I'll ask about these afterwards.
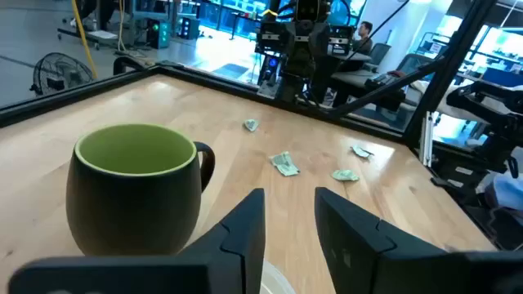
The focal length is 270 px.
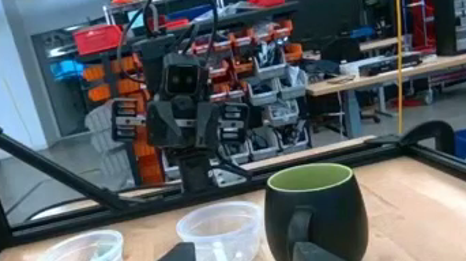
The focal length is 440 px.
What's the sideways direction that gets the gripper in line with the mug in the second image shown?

right

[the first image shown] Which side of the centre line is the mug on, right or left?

left

